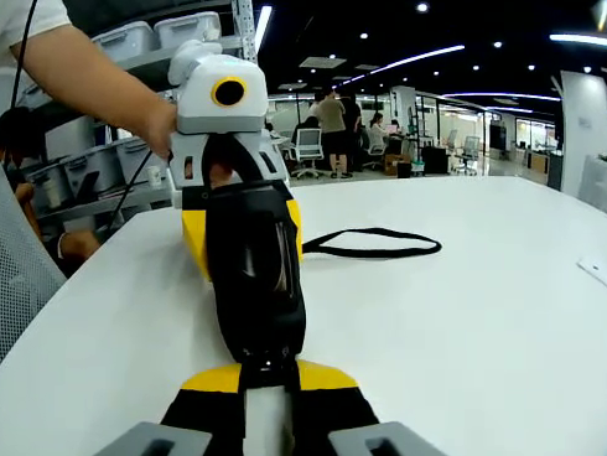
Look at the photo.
1. Tell me how far into the scene the spot at pixel (332, 192) sits, measured from the camera. Answer in a sentence.
Looking through the camera, the spot at pixel (332, 192) is about 469mm away.
2. Tell me whether the spot at pixel (130, 66) is closer to the camera than the spot at pixel (263, 379). Answer yes or no.
no
3. The spot at pixel (401, 366) further away than the spot at pixel (310, 202)? Answer yes or no.
no
4. Not the pixel distance, the real one: how far is the spot at pixel (332, 192) from the spot at pixel (401, 366)? Answer in a sentence.
The segment joining the spot at pixel (332, 192) and the spot at pixel (401, 366) has a length of 376mm.
5. The spot at pixel (424, 103) — depth? Answer in a sentence.
The camera is separated from the spot at pixel (424, 103) by 5305mm.
6. What's the length of the vector from the spot at pixel (415, 218) to the spot at pixel (263, 379)? Answer in a sentence.
The distance from the spot at pixel (415, 218) to the spot at pixel (263, 379) is 289mm.
